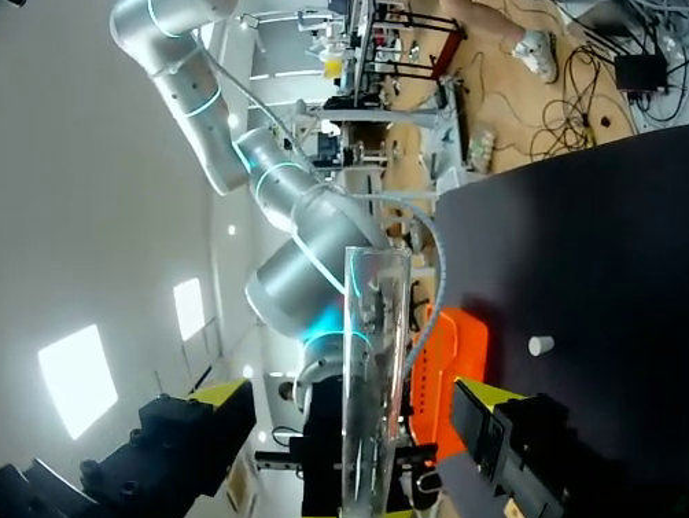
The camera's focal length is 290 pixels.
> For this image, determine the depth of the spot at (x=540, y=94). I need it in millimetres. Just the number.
1016
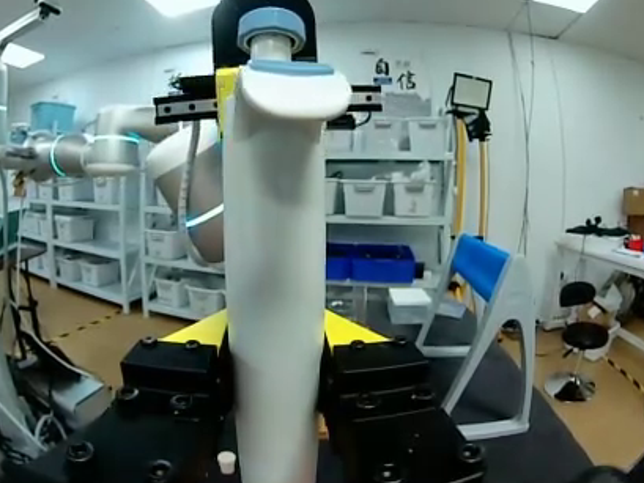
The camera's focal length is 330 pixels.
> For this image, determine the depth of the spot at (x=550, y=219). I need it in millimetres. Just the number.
2475
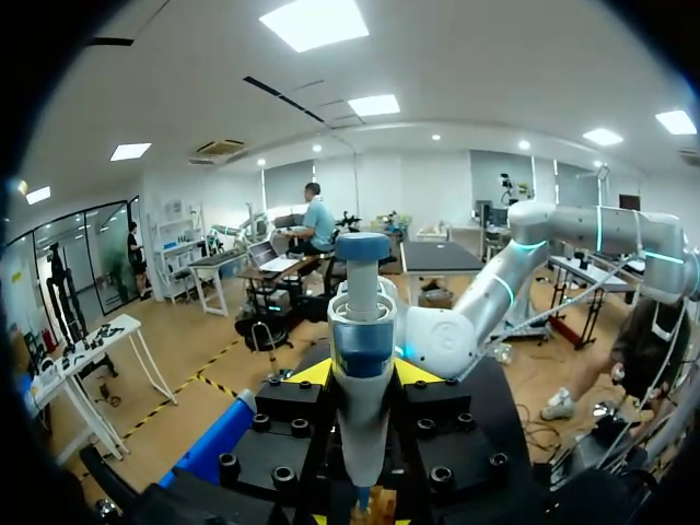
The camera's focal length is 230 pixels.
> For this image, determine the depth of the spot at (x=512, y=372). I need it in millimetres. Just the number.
1479
